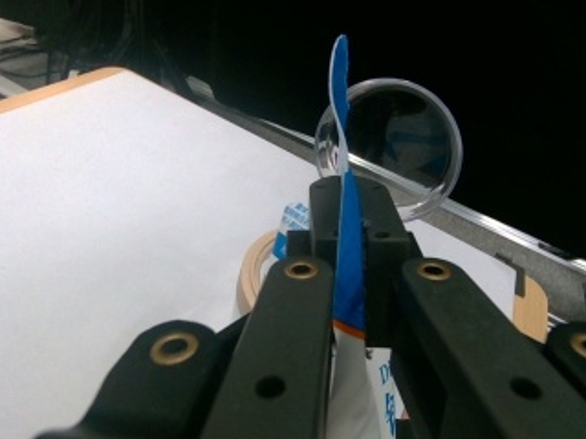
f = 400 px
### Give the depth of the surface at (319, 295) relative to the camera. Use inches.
3 inches

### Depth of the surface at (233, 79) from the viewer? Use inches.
54 inches

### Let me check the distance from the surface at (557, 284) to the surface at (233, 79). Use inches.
54 inches

